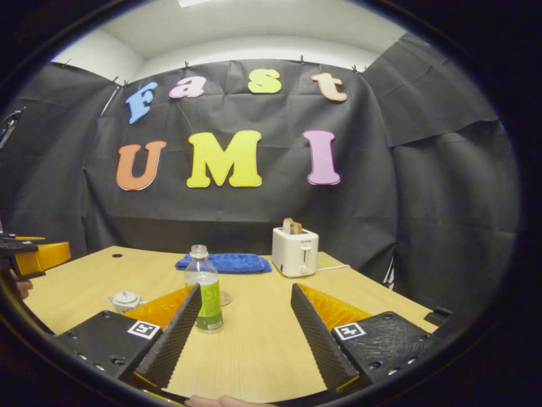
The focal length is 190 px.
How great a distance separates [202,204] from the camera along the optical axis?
0.79 metres

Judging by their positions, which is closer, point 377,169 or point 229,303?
point 229,303

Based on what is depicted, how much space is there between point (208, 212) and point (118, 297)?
1.955ft

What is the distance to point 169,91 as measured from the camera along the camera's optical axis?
83.7 cm

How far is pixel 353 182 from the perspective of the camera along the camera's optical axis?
824mm

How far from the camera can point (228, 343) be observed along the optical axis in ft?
0.77

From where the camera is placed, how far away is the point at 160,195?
0.78 metres

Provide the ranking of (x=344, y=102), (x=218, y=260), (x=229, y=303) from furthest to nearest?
1. (x=344, y=102)
2. (x=218, y=260)
3. (x=229, y=303)

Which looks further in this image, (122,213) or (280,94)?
(280,94)

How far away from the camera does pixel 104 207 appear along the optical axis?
73.7cm

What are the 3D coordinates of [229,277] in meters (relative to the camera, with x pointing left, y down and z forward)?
(0.137, 0.290, 0.559)

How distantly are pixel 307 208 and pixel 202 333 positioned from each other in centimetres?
69.5

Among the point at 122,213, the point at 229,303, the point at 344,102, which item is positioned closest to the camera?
the point at 229,303

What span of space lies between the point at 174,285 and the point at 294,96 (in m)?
1.18

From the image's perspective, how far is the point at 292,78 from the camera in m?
0.90

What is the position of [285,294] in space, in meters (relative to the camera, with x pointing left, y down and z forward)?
(-0.048, 0.291, 0.452)

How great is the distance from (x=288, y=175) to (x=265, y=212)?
0.718 ft

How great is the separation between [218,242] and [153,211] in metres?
0.38

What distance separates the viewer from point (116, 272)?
0.43 metres

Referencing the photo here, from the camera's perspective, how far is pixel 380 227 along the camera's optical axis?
79.2cm

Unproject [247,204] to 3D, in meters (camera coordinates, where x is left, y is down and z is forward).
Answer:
(0.105, 0.004, 0.804)

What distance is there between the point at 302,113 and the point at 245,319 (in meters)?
1.04
